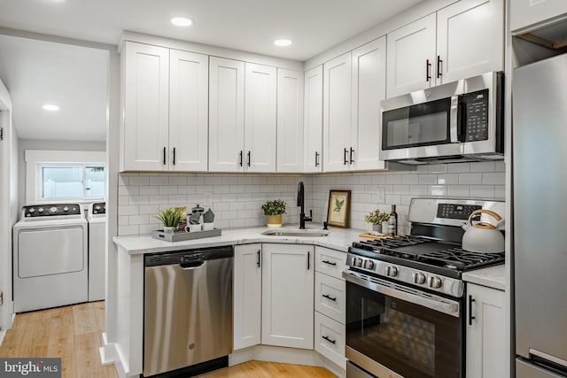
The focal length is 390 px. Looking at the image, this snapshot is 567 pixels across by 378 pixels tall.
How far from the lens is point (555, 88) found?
1.39 m

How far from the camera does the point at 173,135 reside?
286 cm

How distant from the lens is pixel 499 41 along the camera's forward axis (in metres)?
1.90

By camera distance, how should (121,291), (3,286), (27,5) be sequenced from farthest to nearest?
1. (3,286)
2. (121,291)
3. (27,5)

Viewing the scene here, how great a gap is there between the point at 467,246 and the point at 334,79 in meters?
1.63

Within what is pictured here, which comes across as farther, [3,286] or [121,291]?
[3,286]

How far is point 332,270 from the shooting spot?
2.58 metres

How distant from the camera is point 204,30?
272cm

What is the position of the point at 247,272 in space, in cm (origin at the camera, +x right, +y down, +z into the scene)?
(-26, 60, 278)

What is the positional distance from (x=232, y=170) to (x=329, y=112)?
900 mm

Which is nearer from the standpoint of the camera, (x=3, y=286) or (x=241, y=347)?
(x=241, y=347)

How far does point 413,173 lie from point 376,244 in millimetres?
740

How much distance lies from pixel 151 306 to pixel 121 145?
45.0 inches

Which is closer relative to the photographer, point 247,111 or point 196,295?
point 196,295

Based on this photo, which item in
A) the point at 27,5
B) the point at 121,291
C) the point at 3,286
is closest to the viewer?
the point at 27,5

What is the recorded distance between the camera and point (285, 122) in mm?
3338

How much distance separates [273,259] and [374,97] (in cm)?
134

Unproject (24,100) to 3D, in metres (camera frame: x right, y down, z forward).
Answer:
(-2.58, -0.88, 3.87)

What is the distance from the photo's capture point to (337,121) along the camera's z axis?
300 cm

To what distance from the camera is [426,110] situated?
2223 mm

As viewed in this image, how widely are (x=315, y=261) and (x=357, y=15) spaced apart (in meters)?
1.66

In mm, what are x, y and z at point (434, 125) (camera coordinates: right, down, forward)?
(847, -358, 2178)

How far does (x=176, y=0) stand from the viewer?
227cm
